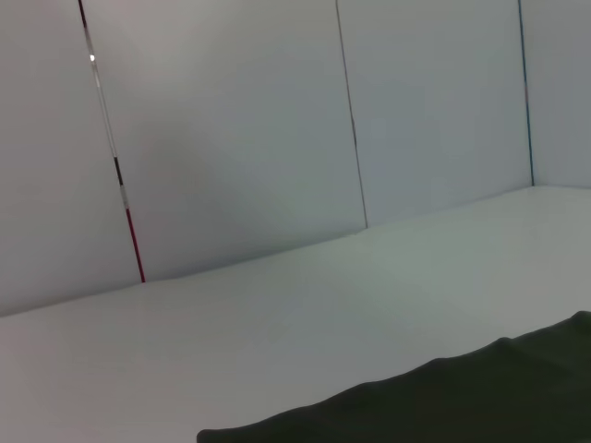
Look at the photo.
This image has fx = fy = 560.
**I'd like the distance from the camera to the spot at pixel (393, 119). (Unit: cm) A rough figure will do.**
Around 93 cm

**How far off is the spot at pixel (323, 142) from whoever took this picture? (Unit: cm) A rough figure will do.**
Around 89 cm

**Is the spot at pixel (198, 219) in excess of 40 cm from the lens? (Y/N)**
Y

